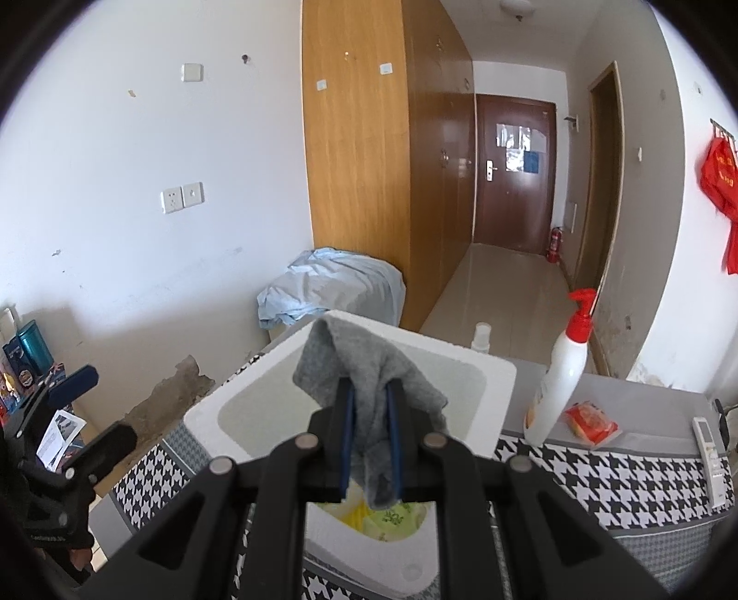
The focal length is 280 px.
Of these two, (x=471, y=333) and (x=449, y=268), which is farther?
(x=449, y=268)

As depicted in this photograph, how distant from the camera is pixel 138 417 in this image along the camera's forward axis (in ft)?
2.584

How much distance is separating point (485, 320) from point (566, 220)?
6.679ft

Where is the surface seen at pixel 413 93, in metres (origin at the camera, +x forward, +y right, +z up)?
(1.030, 0.209, 1.047)

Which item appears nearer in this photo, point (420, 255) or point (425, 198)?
point (425, 198)

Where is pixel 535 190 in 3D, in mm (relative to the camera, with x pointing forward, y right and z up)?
(2866, 2078, 1547)

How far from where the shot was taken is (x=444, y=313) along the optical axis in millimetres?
2053

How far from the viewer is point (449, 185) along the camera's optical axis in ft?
6.291

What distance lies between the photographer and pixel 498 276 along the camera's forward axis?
8.556ft

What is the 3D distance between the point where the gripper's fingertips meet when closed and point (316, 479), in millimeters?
67

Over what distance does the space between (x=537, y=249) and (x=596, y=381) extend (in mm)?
3514

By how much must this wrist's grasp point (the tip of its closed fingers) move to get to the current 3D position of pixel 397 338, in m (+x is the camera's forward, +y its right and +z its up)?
(0.104, 0.022, 0.017)

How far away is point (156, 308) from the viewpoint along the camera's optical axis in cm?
83.7

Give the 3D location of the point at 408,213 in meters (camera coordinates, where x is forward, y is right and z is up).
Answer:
(1.280, 0.184, 0.481)

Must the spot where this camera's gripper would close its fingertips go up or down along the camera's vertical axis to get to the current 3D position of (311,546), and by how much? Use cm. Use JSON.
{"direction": "down", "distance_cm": 6.7}

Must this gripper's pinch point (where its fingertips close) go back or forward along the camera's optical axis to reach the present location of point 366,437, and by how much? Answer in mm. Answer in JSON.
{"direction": "back", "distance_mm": 25}

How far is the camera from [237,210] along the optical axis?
108.1cm

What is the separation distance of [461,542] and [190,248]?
3.859 ft

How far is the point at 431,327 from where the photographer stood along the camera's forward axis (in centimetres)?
190.2

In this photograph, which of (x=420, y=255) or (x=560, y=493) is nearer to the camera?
(x=560, y=493)

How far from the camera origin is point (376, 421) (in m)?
0.103

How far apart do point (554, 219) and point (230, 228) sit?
3573mm

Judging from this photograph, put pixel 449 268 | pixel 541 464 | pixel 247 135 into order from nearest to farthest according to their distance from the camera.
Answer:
pixel 541 464
pixel 247 135
pixel 449 268

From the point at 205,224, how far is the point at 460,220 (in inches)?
88.49

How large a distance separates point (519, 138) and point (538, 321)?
94.97 inches

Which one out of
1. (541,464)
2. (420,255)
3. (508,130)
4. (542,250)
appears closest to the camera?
(541,464)

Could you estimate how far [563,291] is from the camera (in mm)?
2318
